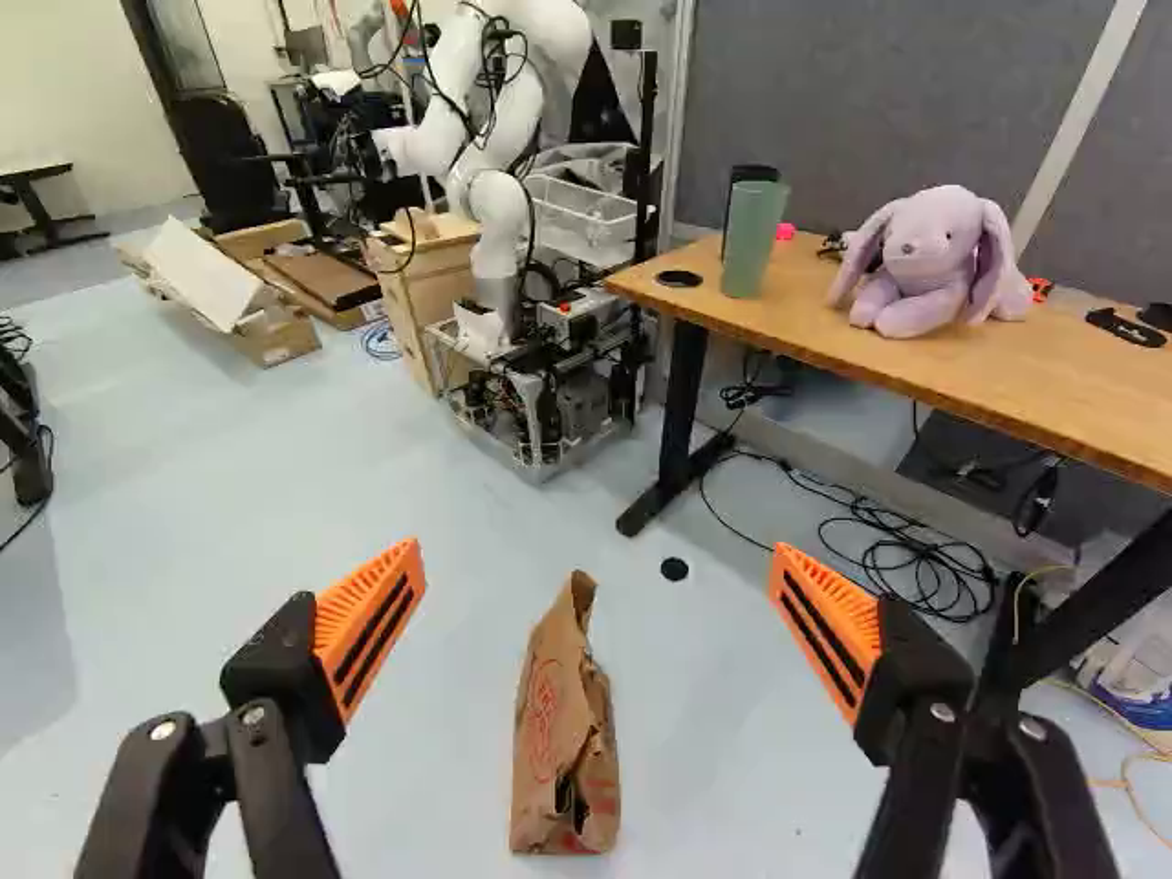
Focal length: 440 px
Q: If a zoomed-in crop is centered on the green cup and I want it on the soft lilac plush toy instead, which way do I slide the crop, right or left?
a. left b. right
A: b.
Q: Shifting the soft lilac plush toy which way, left or right in the camera view, would widen the horizontal gap between it and the green cup?
a. left b. right
A: b.
